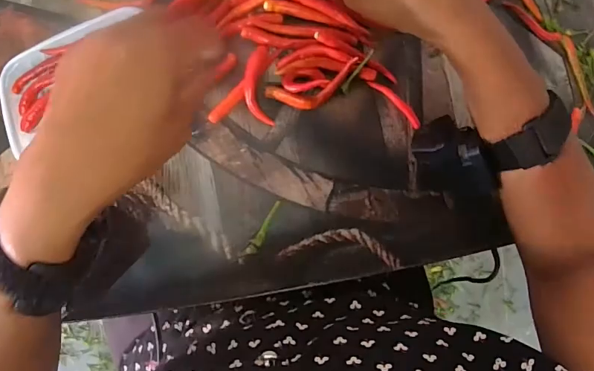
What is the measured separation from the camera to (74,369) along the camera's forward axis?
0.96 meters

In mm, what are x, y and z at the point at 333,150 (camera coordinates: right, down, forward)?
(27, -25, 331)

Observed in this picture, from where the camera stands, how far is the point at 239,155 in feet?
1.07

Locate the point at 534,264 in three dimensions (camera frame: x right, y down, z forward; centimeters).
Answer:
(17.0, 5.1, 29.0)

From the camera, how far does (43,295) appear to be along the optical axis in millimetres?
200

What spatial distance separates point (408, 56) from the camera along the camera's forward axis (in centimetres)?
33.7

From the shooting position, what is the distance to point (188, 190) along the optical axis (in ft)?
1.05

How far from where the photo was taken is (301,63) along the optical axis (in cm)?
32.2

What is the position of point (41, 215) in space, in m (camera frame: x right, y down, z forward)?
(-0.115, 0.013, 0.185)

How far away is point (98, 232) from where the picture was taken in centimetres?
23.9

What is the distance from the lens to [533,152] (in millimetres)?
251

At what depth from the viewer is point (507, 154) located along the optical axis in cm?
26.0
